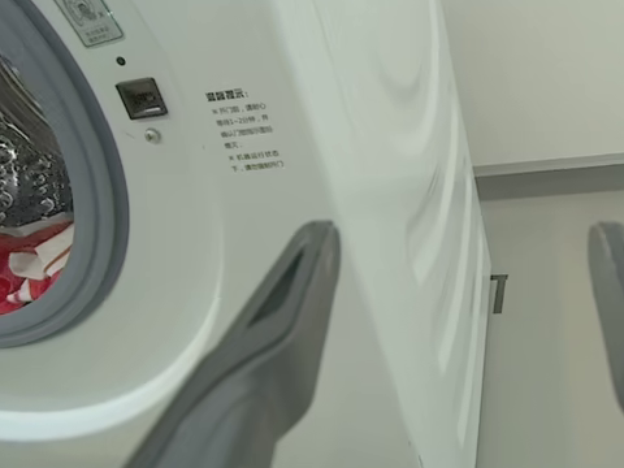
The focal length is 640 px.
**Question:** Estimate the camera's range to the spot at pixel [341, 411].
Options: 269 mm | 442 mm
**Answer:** 442 mm

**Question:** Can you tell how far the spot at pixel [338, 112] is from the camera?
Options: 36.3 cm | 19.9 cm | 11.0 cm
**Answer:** 36.3 cm

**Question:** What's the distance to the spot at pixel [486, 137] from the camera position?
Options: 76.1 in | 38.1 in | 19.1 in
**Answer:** 38.1 in

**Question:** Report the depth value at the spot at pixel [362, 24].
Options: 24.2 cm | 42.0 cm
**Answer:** 42.0 cm

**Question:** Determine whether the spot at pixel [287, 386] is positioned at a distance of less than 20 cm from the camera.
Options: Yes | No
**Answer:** Yes

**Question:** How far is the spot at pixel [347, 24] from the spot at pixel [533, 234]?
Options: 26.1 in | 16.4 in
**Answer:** 26.1 in

